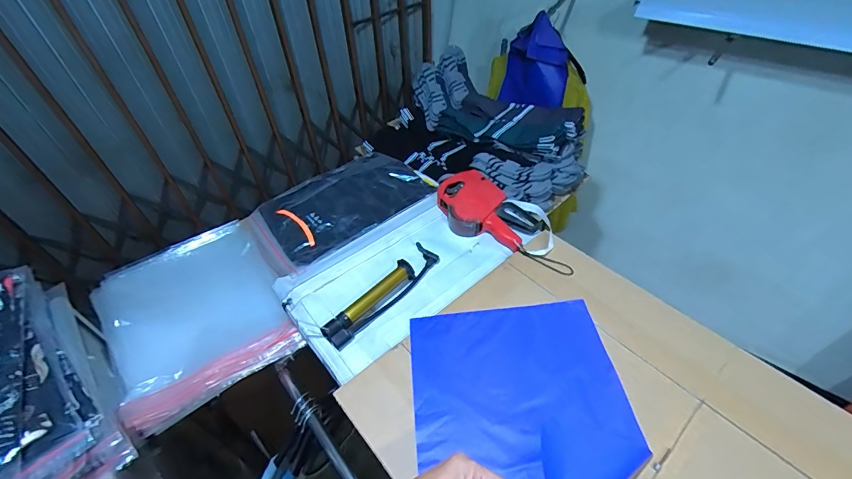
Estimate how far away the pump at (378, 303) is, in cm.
69.4
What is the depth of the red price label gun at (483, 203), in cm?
82.4
